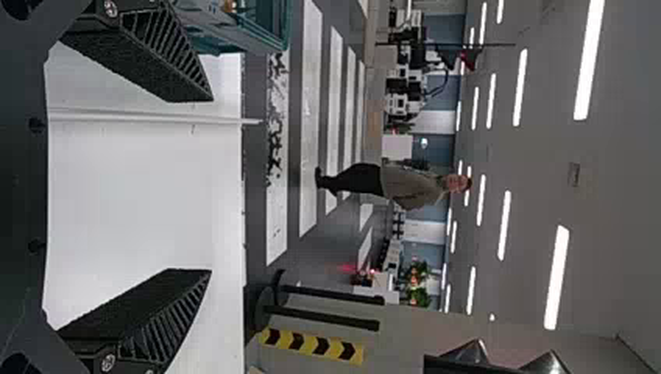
| distance camera to the surface at (342,164) | 4.91 m |
| distance camera to the surface at (360,264) | 7.50 m |
| distance camera to the surface at (351,257) | 6.28 m |
| distance camera to the surface at (303,332) | 2.57 m |
| distance camera to the surface at (212,189) | 0.56 m |
| distance camera to the surface at (474,137) | 9.69 m |
